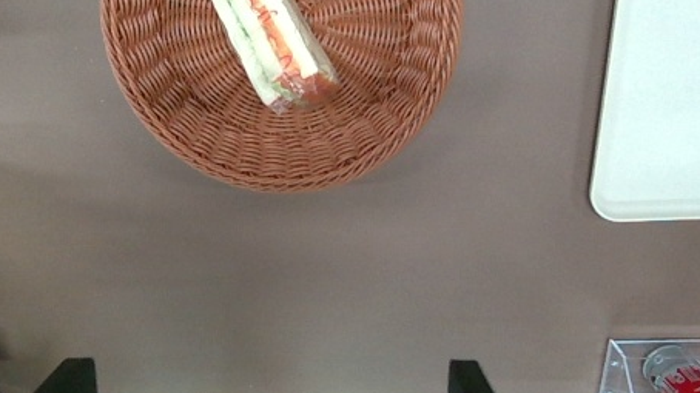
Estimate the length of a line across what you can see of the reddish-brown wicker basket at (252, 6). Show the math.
Actual size ~ 28.7 cm
Edge pixels: (102, 6), (460, 6)
Size in the image = 460 - 102 = 358 px
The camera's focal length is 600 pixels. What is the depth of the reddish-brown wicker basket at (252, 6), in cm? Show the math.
Distance = focal length * actual size / size in the image = 600 * 28.7 / 358 = 48.1 cm
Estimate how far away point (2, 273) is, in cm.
63.2
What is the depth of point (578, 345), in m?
0.659
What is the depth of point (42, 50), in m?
0.548
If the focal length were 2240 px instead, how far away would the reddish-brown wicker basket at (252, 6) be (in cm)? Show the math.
Distance = focal length * actual size / size in the image = 2240 * 28.7 / 358 = 179.6 cm
